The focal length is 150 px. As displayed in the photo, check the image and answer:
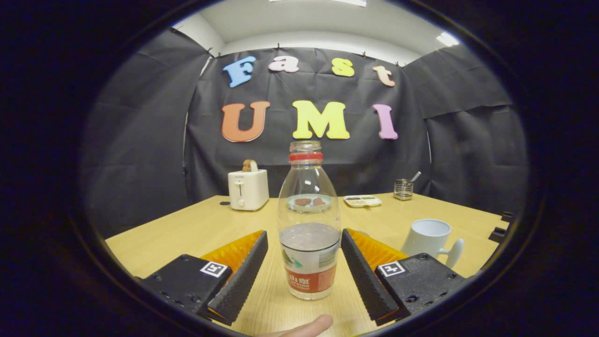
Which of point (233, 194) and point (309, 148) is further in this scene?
point (233, 194)

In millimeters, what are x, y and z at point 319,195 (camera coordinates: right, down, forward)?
(13, 24, 123)

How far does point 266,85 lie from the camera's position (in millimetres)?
881

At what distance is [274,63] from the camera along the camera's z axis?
88.5 centimetres

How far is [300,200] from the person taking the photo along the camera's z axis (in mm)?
122

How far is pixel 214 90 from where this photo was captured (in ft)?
2.726

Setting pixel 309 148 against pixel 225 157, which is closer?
pixel 309 148

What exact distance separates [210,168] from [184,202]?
1.116 ft

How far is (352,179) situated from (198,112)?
119.3 cm

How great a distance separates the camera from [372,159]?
89.3 cm

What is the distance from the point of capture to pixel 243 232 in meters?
0.347

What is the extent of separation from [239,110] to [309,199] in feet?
3.218

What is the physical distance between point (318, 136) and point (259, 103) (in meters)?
0.472

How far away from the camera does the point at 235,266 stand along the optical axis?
2.95 inches

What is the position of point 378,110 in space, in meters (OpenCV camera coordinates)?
(0.533, -0.492, 0.904)

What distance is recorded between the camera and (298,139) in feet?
2.907

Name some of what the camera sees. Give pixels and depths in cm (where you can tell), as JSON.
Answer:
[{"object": "cup", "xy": [430, 238]}, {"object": "bottle", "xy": [309, 224], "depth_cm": 11.7}]

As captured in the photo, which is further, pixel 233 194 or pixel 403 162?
pixel 403 162
